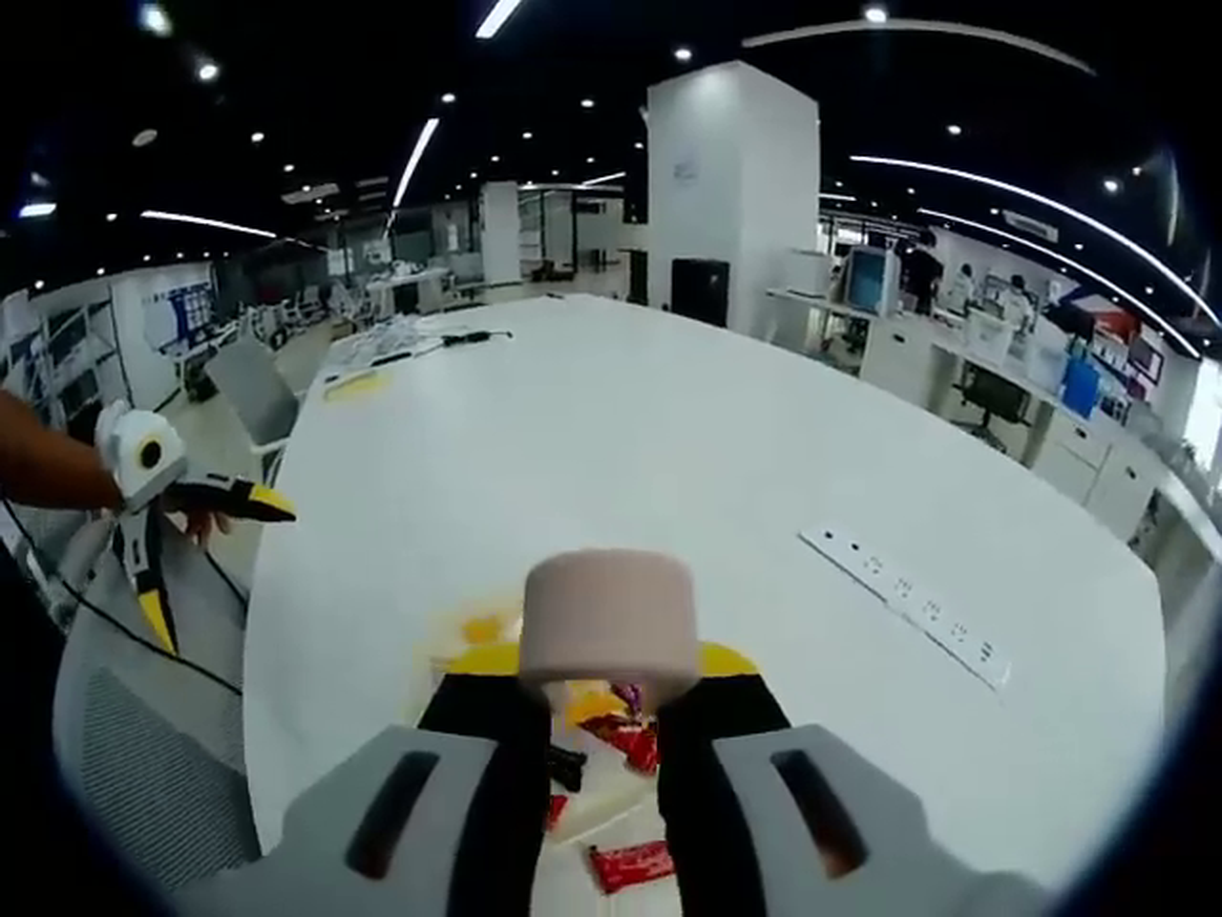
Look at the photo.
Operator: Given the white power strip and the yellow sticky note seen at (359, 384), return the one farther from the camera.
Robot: My answer is the yellow sticky note.
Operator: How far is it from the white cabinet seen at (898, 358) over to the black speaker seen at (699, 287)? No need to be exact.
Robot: My estimate is 1.42 meters.
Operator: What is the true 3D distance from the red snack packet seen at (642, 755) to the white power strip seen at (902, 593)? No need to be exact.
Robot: 0.30 meters or so.
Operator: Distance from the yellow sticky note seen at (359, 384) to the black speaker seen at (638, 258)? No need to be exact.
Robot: Approximately 3.20 meters.
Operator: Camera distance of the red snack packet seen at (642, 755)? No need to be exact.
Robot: 0.20 meters.
